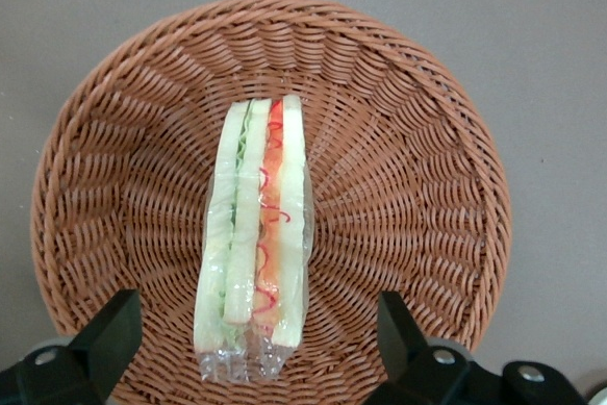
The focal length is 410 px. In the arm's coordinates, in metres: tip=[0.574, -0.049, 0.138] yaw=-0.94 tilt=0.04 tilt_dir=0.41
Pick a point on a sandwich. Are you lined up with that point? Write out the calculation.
Sandwich: pixel (255, 235)
Spot straight below the gripper: (265, 277)
Error right in the image ≈ -0.005 m
Error up in the image ≈ 0.015 m
Image right, in the arm's axes = (cos(yaw), sin(yaw)) = (cos(-0.94), sin(-0.94)) = (0.590, -0.808)
Image up, in the arm's axes = (-sin(yaw), cos(yaw)) = (0.808, 0.590)
Move = error right * image right + error up * image up = -0.005 * (0.590, -0.808) + 0.015 * (0.808, 0.590) = (0.009, 0.013) m
Target = tip + move = (0.574, -0.049) + (0.009, 0.013) = (0.583, -0.036) m
Distance to move = sqrt(0.009^2 + 0.013^2) = 0.016 m
Lined up (within 0.02 m)? 0.016 < 0.02, so yes
